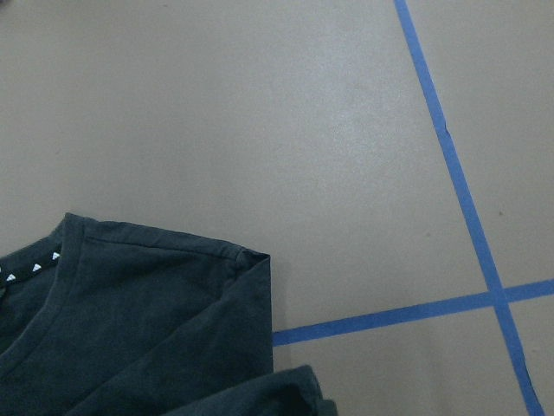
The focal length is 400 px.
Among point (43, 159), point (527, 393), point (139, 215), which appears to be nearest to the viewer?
point (527, 393)

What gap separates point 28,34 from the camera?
0.401m

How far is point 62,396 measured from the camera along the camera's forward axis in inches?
11.24

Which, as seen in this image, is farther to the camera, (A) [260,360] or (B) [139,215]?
(B) [139,215]

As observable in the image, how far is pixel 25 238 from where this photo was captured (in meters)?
0.332

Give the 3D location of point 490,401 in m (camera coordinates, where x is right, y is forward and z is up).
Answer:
(0.139, 0.261, -0.127)

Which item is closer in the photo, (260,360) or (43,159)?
(260,360)

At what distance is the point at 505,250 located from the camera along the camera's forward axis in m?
0.289

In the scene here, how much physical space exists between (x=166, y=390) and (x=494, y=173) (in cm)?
29.0

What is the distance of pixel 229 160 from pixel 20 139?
0.197m

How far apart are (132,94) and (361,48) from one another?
0.210m

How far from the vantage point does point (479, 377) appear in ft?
0.872

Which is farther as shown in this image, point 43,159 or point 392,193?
point 43,159

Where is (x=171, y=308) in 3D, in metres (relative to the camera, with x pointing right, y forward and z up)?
(-0.079, 0.299, -0.076)

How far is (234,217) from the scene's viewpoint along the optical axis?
31.9 cm

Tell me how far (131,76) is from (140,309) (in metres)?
0.213

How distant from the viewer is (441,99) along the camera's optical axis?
13.05 inches

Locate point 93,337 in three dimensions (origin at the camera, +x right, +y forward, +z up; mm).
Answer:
(-138, 299, -98)

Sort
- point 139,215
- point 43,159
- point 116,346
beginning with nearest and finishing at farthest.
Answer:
point 116,346, point 139,215, point 43,159

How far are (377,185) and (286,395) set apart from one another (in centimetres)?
17.9

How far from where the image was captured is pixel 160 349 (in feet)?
0.944

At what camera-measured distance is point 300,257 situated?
30.3cm

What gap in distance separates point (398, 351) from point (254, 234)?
0.134 m
